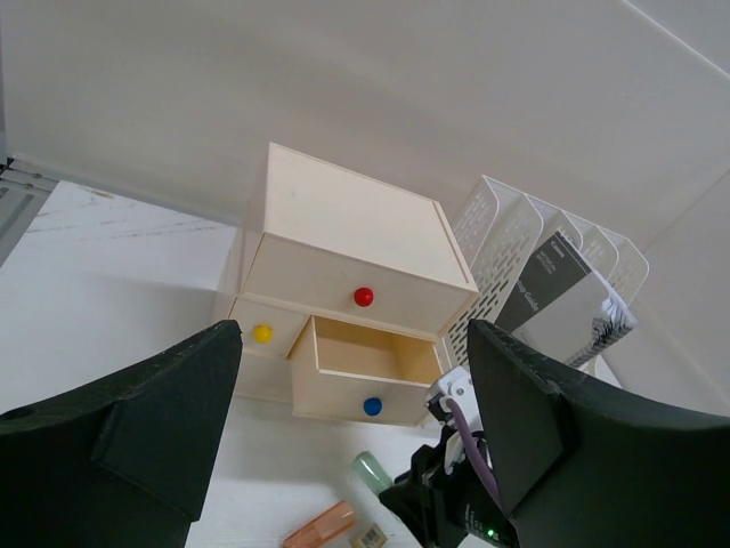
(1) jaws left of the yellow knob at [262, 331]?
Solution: no
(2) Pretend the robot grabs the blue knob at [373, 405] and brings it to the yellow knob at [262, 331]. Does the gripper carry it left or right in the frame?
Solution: left
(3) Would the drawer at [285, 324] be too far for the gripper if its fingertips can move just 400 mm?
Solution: no
